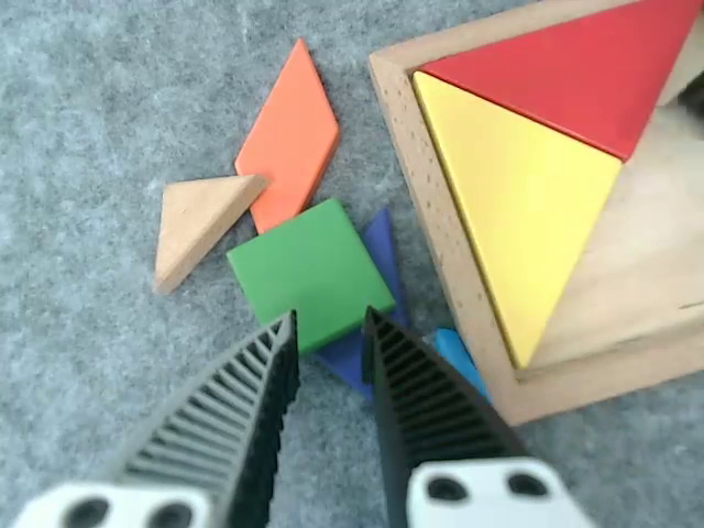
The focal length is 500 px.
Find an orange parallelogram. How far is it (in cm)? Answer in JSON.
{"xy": [288, 136], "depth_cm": 15.7}
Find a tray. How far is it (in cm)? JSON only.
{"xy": [429, 187], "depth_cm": 15.0}
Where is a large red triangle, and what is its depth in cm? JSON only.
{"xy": [572, 66], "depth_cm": 15.5}
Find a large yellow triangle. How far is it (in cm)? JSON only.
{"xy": [523, 210], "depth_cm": 14.6}
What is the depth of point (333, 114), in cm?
15.8
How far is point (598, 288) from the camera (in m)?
0.147
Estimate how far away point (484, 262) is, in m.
0.144
